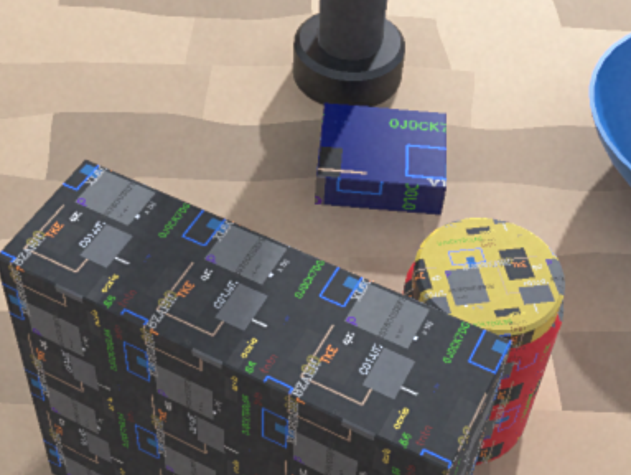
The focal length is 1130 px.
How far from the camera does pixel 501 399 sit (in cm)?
55.8

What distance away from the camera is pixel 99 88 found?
2.594 feet

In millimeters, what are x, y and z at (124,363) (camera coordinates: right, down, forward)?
(-79, 52, 469)

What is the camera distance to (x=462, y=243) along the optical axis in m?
0.552

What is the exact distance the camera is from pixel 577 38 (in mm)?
848

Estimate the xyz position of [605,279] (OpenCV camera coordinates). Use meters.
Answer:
(0.178, 0.026, 0.699)

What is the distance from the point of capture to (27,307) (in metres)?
0.476

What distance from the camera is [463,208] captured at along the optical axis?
732mm

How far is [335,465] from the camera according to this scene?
44.3cm

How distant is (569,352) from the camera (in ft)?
2.174

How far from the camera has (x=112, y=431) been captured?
52.1cm

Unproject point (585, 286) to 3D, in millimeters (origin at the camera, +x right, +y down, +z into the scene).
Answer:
(165, 30, 695)

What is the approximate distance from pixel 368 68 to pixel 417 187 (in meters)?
0.104
